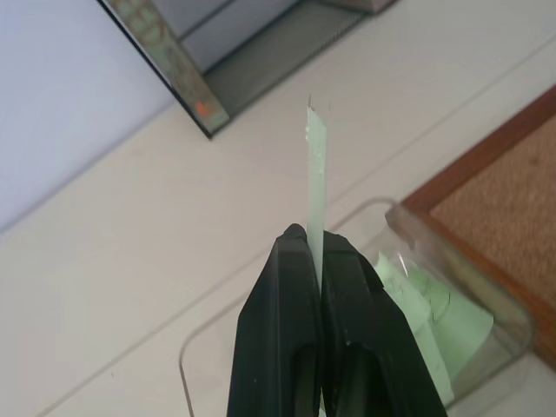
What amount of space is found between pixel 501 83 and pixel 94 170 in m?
0.579

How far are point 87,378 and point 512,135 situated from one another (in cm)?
38.6

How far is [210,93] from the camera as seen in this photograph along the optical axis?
400 mm

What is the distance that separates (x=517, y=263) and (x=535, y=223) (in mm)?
27

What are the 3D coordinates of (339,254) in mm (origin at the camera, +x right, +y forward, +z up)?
(14, 77, -10)

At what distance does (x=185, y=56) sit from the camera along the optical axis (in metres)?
0.370

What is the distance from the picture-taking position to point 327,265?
0.239 ft

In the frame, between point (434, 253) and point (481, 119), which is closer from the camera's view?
point (434, 253)

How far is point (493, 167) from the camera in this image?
21.8 centimetres

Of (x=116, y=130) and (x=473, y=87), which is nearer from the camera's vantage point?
(x=473, y=87)

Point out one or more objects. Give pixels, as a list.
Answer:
- green note (317, 166)

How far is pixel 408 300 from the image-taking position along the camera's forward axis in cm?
17.6

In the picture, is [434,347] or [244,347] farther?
[434,347]

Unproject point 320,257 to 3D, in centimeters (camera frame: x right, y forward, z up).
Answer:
(0.9, 7.6, -1.0)

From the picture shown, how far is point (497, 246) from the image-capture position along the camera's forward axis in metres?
0.188

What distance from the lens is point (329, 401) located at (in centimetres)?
6.3

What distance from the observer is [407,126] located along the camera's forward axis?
29.8cm

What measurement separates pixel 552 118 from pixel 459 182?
0.235 feet
